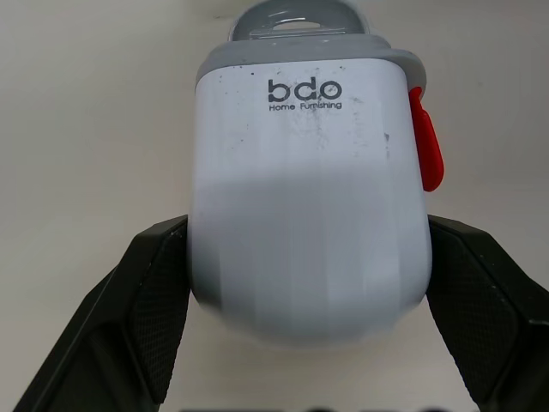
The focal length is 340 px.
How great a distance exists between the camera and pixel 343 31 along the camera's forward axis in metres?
0.111

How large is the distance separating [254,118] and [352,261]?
4.2 centimetres

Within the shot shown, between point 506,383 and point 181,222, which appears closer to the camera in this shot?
point 506,383

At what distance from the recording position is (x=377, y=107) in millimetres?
86

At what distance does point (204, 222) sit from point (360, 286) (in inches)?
1.52

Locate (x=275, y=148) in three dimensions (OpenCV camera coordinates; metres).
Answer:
(0.000, -0.014, 0.082)

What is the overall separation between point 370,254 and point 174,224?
0.049 meters

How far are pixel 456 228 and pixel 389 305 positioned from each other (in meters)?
0.025

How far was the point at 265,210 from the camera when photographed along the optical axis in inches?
3.05

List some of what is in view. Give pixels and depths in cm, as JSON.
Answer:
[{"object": "soap case", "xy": [304, 164], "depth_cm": 8.0}]

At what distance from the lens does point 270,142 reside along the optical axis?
3.24 inches

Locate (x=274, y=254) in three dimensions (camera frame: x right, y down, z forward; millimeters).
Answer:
(-1, 11, 75)

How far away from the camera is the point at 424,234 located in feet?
0.262

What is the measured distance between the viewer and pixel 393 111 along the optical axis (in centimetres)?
8.8

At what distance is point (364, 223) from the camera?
77 mm

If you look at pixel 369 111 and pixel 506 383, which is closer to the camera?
pixel 506 383

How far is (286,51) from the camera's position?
91 millimetres
